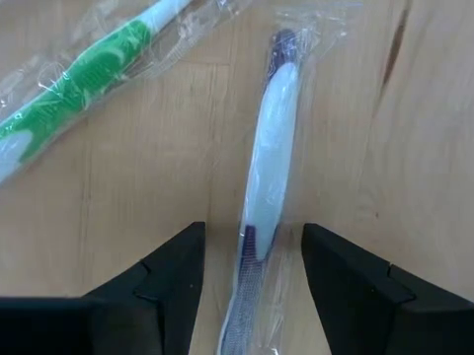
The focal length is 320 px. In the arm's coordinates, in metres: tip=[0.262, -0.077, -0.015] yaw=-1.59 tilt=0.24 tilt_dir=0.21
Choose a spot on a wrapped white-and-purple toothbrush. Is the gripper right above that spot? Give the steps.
Wrapped white-and-purple toothbrush: at (266, 187)
Spot straight below the gripper: (253, 236)
Gap right in the image ≈ 0.004 m
Gap up in the image ≈ 0.018 m
Image right, in the arm's axes = (cos(yaw), sin(yaw)) = (cos(-1.59), sin(-1.59)) = (-0.019, -1.000)
Image up, in the arm's axes = (-sin(yaw), cos(yaw)) = (1.000, -0.019)
Move = gap right * image right + gap up * image up = 0.004 * (-0.019, -1.000) + 0.018 * (1.000, -0.019) = (0.018, -0.004) m
Target = tip + move = (0.262, -0.077) + (0.018, -0.004) = (0.280, -0.081) m
Distance to move = sqrt(0.018^2 + (-0.004)^2) = 0.018 m
Lined up (within 0.02 m)? 0.018 < 0.02, so yes
